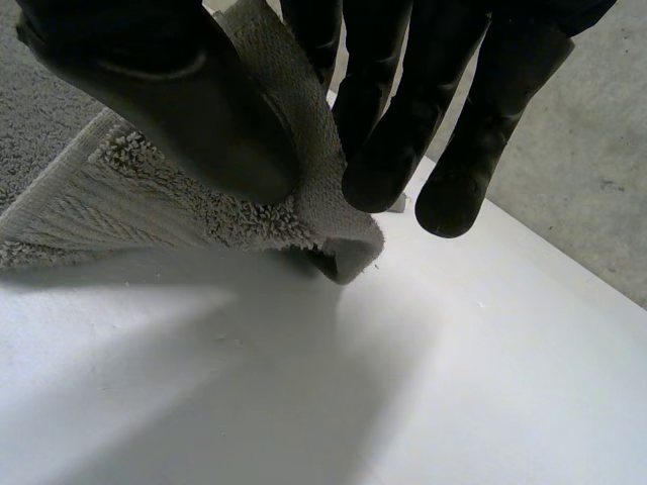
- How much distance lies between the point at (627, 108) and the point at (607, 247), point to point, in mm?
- Roughly 181 mm.
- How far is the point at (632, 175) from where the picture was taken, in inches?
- Roughly 20.2 in.
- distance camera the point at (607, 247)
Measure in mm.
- Roughly 541 mm.
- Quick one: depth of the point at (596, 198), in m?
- Roughly 0.537 m.
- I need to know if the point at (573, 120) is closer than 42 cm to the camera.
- No.
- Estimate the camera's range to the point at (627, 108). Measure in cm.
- Roughly 50.2 cm.
